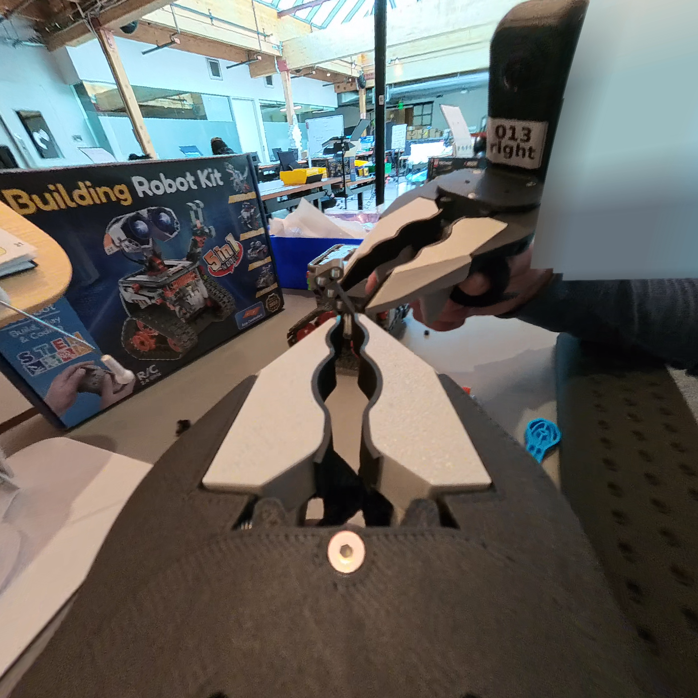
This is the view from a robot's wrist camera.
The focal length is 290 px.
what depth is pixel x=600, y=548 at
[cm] around 17.6 cm
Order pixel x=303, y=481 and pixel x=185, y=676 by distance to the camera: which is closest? pixel x=185, y=676
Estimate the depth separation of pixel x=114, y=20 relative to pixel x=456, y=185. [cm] around 400.2 cm
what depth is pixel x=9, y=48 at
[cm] around 448.9 cm
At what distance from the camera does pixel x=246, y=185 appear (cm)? around 39.6 cm
